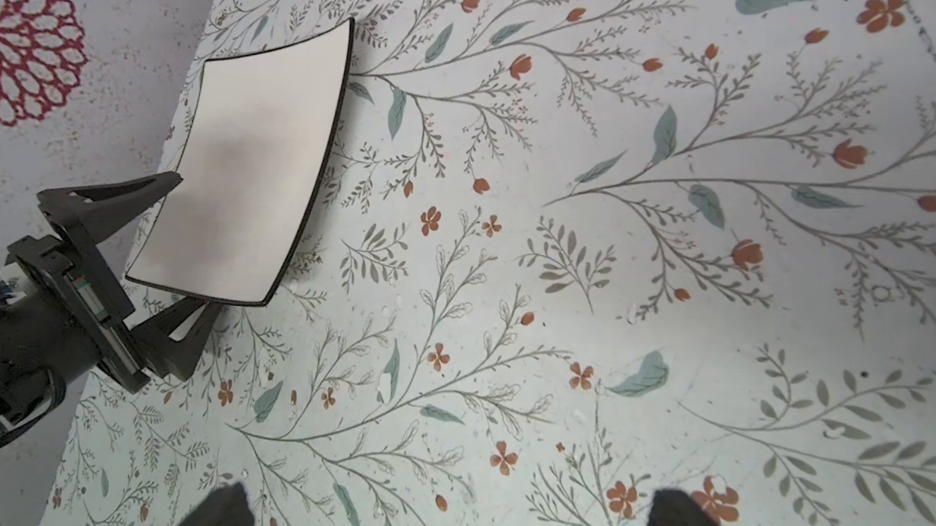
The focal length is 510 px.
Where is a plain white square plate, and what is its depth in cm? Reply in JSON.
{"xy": [262, 162], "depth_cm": 43.1}
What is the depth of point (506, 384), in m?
0.26
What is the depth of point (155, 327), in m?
0.38
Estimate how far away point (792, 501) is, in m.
0.19
